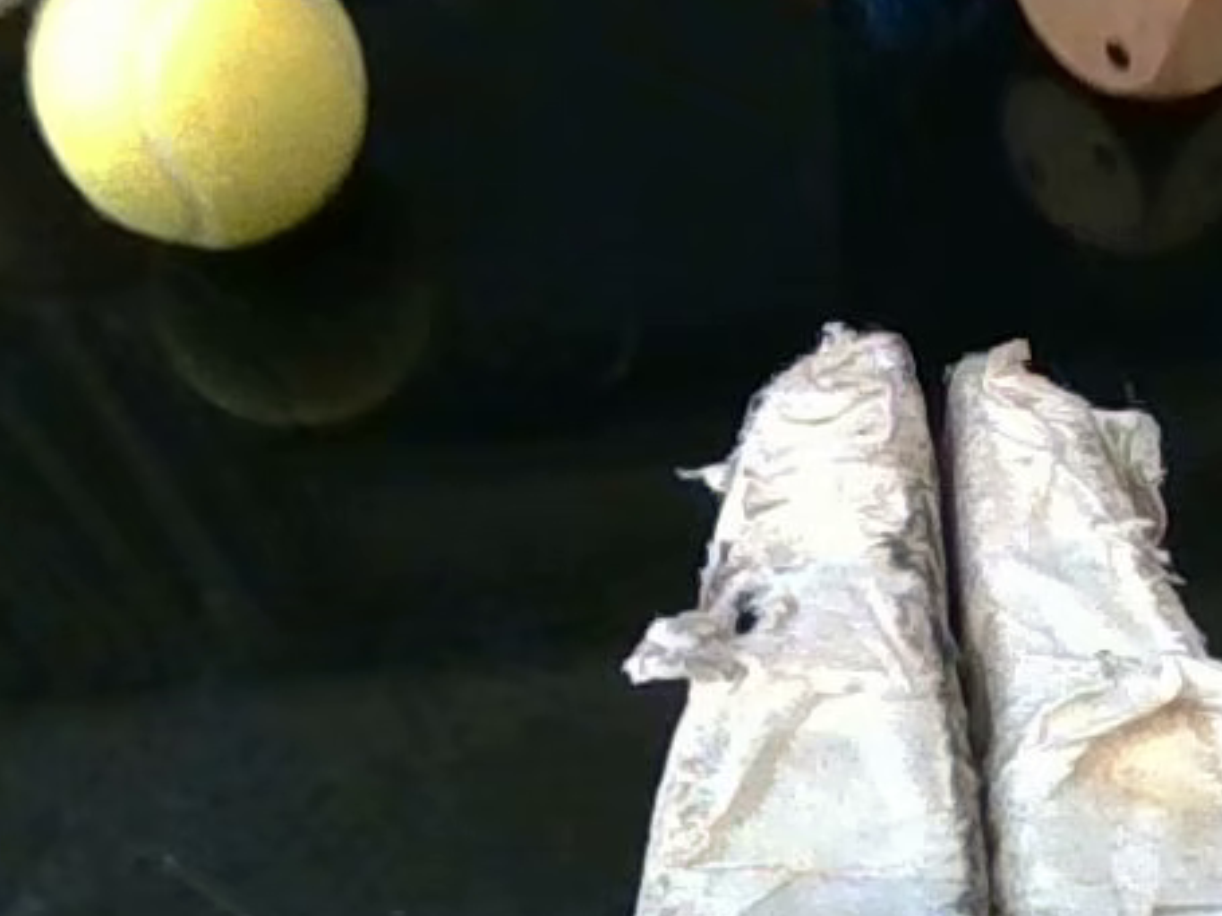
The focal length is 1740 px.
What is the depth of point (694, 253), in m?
0.366
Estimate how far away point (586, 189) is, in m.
0.378
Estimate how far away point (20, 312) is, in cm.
36.9
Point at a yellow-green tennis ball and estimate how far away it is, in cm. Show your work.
Pixel: (194, 68)
Endpoints: (28, 81), (363, 81)
Apparent size = 363 − 28 = 335 px
True size ≈ 6.5 cm
Depth = focal length × true size ÷ apparent size = 1740 × 6.5 ÷ 335 = 33.8 cm
